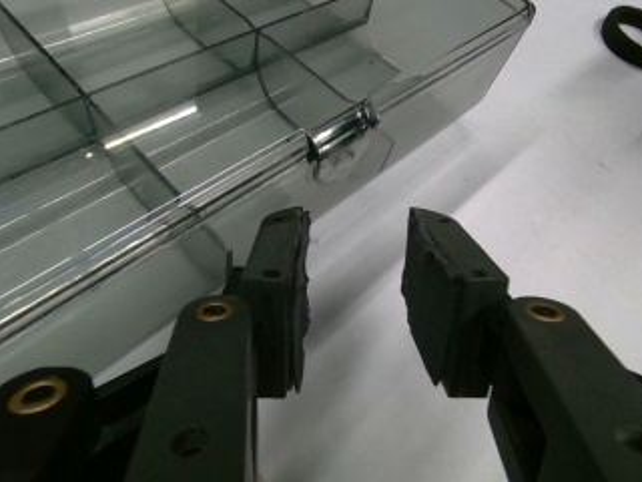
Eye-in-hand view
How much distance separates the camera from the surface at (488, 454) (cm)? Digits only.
11
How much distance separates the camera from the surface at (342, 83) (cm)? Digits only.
17
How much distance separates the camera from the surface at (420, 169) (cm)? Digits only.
16
